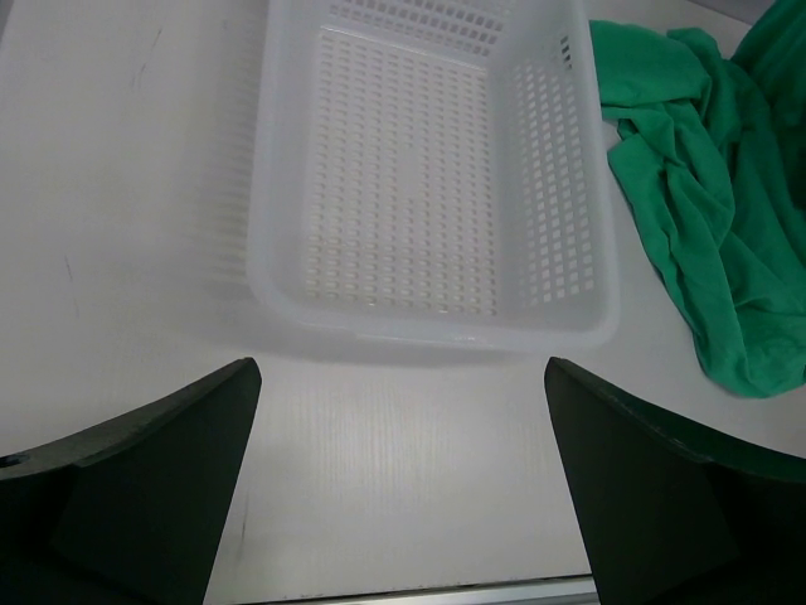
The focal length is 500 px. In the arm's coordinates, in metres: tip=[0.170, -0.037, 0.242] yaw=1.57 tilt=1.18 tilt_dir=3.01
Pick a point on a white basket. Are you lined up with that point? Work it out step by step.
White basket: at (430, 207)
Where the gripper would land if it went straight down: (305, 415)
Gap right in the image: about 0.100 m
Gap up in the image: about 0.185 m
Image right, in the arm's axes = (cos(yaw), sin(yaw)) = (cos(1.57), sin(1.57)) = (0.001, 1.000)
Image up, in the arm's axes = (-sin(yaw), cos(yaw)) = (-1.000, 0.001)
Move = gap right * image right + gap up * image up = 0.100 * (0.001, 1.000) + 0.185 * (-1.000, 0.001) = (-0.185, 0.100) m
Target = tip + move = (0.170, -0.037) + (-0.185, 0.100) = (-0.015, 0.063) m
Distance to move = sqrt((-0.185)^2 + 0.100^2) = 0.210 m
Lined up (within 0.02 m)? 0.210 >= 0.02, so no
